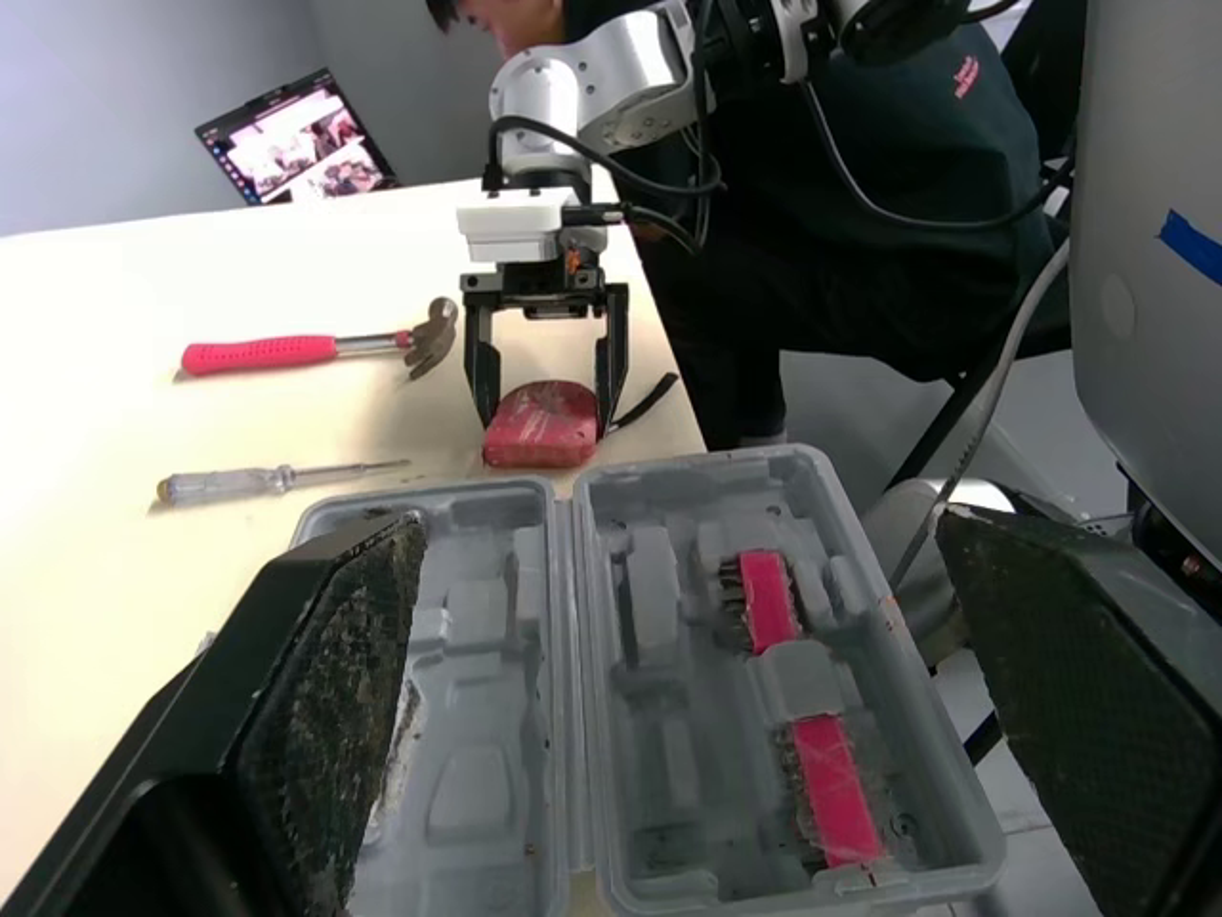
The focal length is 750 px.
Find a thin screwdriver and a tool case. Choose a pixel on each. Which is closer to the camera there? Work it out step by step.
Thin screwdriver: pixel (243, 482), depth ≈ 38.5 cm
Tool case: pixel (583, 725), depth ≈ 26.2 cm
Depths: 26.2 < 38.5
Closer: tool case
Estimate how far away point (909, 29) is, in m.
0.319
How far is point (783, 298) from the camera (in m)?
0.874
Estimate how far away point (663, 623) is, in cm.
29.1
